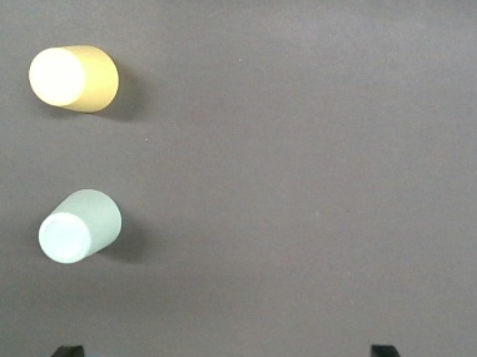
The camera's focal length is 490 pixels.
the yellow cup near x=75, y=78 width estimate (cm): 6.3
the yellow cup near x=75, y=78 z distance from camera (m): 0.475
